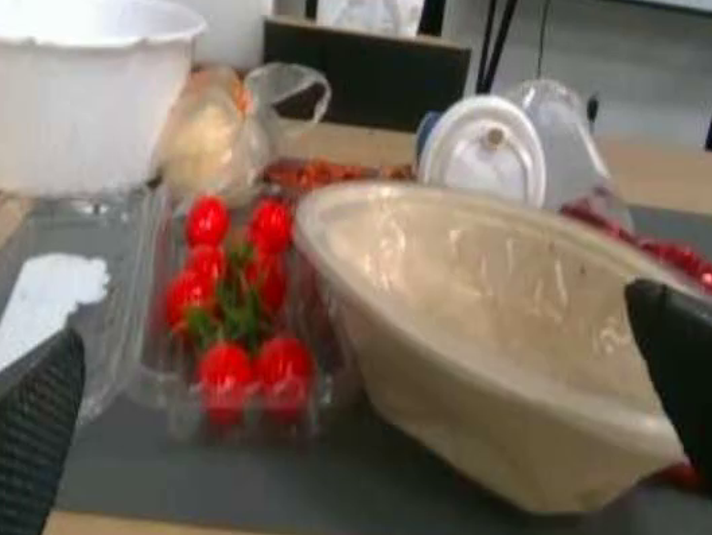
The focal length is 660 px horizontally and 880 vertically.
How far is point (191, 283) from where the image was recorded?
324 mm

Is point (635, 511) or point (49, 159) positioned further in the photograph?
point (49, 159)

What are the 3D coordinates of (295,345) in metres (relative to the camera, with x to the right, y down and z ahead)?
(-0.027, 0.026, 0.290)

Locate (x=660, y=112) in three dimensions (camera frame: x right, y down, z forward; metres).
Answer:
(1.360, -0.519, 3.054)

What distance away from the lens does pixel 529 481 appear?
10.10 inches

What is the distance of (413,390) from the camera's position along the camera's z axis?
0.900 ft

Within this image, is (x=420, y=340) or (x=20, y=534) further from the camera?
(x=420, y=340)

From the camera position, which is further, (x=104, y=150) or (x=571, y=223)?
(x=104, y=150)

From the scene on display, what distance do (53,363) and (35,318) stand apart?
9.71 inches

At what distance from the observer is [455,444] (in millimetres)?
277

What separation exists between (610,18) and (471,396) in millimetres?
2960

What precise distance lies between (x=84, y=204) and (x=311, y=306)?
0.196 metres

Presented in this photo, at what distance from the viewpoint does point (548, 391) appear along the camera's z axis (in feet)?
0.709

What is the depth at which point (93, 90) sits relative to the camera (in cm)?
42.1

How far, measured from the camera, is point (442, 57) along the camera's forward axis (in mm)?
716

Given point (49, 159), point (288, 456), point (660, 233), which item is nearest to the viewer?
point (288, 456)

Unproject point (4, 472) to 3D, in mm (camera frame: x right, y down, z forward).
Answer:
(-47, 21, 84)

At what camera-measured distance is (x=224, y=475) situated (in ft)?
0.856

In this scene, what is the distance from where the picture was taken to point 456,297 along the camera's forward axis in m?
0.339

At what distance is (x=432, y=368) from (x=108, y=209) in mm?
274

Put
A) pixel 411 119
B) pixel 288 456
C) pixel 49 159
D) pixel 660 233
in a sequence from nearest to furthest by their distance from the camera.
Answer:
pixel 288 456 < pixel 49 159 < pixel 660 233 < pixel 411 119

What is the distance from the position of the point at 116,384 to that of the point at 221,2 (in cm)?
54.5

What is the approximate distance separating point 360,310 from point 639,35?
304.2 cm
